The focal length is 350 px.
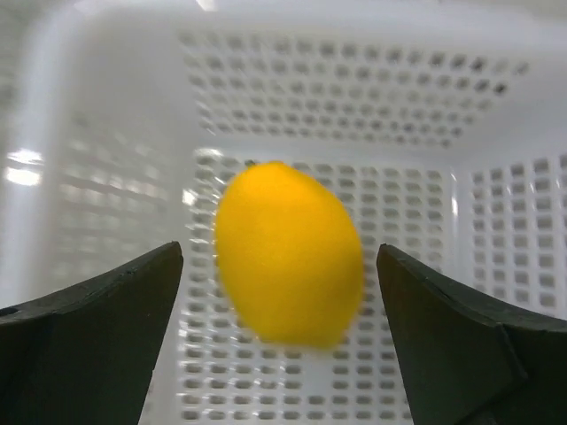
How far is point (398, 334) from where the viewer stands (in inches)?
4.82

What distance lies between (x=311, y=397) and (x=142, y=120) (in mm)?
194

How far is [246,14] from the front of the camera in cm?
14.4

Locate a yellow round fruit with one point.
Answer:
(287, 253)

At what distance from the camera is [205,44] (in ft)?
0.516

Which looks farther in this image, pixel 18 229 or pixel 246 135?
pixel 246 135

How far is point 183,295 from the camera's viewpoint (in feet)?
0.722

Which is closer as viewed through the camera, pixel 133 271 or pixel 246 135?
pixel 133 271

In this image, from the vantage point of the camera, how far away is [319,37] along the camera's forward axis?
0.506ft

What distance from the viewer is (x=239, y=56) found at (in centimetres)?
16.4

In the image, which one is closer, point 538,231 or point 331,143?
point 538,231

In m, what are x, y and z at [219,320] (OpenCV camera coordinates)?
(-0.045, 0.070, 0.221)

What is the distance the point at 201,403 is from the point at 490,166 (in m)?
0.238

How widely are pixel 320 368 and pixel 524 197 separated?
0.162 m

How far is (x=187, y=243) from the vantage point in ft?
0.731

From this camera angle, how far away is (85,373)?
3.26 inches

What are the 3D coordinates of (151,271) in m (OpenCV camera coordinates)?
(-0.048, 0.021, 0.120)

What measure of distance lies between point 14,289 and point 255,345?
13.8 centimetres
